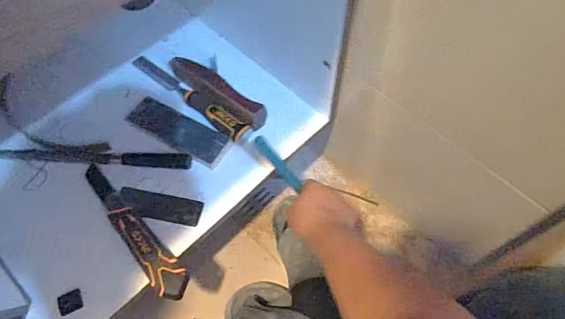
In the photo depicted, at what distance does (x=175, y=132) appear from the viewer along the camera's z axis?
0.700 metres

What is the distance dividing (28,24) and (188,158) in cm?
36.3

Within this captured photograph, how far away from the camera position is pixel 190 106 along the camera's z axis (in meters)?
0.715

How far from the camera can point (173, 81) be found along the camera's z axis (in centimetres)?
75.4

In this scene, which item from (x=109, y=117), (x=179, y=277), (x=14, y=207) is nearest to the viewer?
(x=179, y=277)

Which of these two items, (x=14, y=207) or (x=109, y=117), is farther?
(x=109, y=117)

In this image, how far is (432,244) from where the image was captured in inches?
30.97

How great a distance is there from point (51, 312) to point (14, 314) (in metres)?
0.044

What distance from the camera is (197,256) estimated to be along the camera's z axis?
0.771m

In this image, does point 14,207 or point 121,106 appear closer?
point 14,207

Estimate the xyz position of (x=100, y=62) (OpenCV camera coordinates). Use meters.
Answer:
(-0.365, -0.194, 0.834)

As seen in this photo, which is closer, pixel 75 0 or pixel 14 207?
pixel 14 207

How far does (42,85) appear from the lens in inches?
30.31

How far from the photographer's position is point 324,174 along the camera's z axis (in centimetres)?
84.4

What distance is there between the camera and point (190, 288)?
2.440 feet

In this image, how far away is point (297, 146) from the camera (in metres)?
0.704

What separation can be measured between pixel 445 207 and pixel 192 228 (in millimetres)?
447

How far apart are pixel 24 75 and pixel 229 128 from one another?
0.382m

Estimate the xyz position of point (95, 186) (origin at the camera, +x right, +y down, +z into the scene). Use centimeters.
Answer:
(-29.4, 4.3, 65.7)

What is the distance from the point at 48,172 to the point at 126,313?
0.904 ft

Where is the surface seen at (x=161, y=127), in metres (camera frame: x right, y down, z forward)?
(-0.207, -0.056, 0.711)

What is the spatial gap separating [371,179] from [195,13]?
0.524 m

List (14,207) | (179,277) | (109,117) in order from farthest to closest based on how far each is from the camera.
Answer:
(109,117), (14,207), (179,277)
